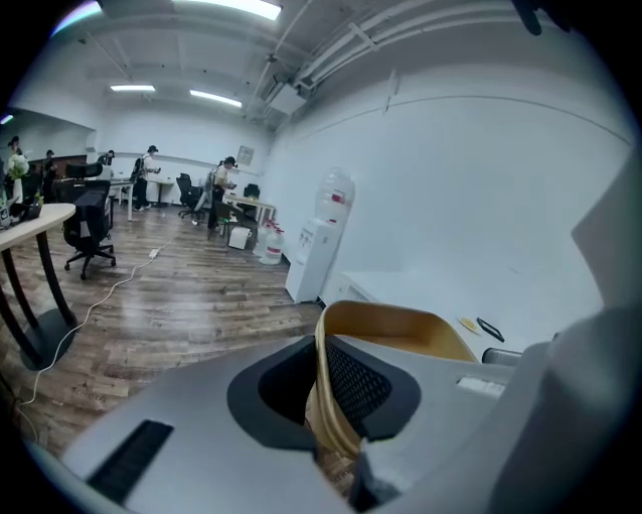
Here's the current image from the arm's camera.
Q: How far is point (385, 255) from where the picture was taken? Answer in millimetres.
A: 1094 millimetres
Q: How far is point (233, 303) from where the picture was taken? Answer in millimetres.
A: 1231 millimetres
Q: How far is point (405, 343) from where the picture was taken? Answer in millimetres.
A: 148 millimetres
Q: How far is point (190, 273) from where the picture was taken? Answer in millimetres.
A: 1352 millimetres
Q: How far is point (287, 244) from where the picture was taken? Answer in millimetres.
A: 2461 millimetres
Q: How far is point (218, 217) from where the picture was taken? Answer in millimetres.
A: 2197 millimetres
